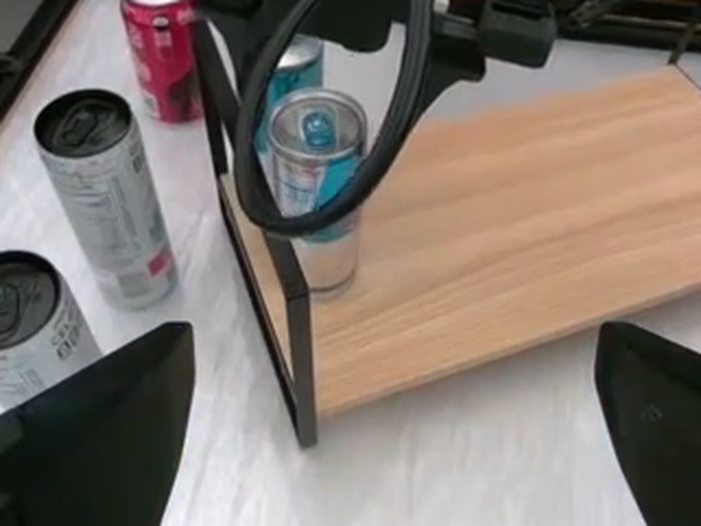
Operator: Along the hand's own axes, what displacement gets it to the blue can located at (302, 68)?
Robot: 2.4 cm to the left, 0.3 cm up and 30.6 cm forward in the hand's frame.
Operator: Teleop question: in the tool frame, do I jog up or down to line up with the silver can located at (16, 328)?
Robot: In the gripper's frame, pointing straight at the silver can located at (16, 328) requires the gripper to move down.
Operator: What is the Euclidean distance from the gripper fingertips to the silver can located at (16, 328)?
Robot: Distance is 25.6 cm.
